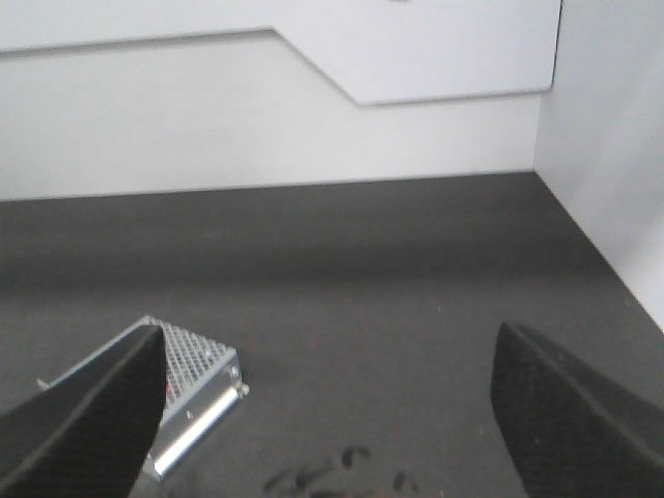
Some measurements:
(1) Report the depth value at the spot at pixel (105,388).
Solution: Approx. 8.9 cm.
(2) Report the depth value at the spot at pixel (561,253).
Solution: Approx. 57.0 cm.
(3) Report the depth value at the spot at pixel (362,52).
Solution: Approx. 69.8 cm.
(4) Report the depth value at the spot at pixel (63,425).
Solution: Approx. 7.6 cm.
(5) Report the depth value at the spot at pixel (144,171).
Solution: Approx. 83.0 cm.
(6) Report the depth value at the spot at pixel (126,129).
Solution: Approx. 79.5 cm.
